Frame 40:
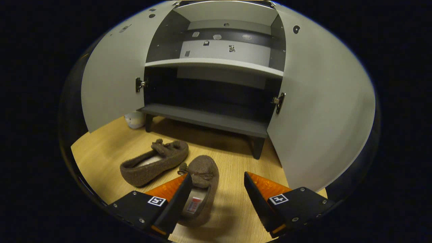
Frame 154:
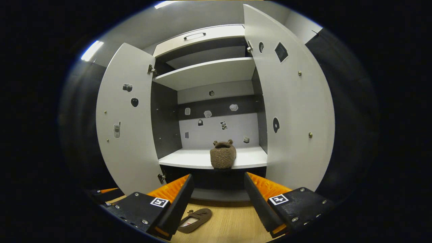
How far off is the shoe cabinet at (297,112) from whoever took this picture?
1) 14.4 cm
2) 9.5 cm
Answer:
1
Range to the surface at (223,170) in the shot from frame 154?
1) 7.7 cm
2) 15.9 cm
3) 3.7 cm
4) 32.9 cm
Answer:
4
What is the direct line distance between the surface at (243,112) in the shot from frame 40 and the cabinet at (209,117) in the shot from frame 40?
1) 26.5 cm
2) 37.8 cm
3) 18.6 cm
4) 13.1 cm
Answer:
3
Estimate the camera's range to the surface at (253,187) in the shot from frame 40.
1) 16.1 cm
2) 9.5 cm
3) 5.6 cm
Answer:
2
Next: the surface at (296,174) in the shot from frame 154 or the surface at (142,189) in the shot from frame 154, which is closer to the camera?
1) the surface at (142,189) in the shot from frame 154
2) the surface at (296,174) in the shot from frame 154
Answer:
2
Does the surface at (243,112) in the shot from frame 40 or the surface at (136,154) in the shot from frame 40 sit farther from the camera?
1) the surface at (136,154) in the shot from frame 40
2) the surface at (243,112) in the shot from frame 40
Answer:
2
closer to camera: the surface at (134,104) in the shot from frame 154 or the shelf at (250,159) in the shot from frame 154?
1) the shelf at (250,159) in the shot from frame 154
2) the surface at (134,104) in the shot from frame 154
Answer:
2
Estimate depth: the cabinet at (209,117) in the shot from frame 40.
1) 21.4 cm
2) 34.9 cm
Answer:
2
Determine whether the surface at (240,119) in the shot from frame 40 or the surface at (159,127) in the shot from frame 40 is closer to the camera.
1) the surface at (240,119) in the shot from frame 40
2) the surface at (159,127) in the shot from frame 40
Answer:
1
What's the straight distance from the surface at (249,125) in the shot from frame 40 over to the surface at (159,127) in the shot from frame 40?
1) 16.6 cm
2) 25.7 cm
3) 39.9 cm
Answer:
3
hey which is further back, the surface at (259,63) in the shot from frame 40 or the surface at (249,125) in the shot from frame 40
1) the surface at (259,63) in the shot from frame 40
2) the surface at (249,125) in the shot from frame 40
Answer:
1
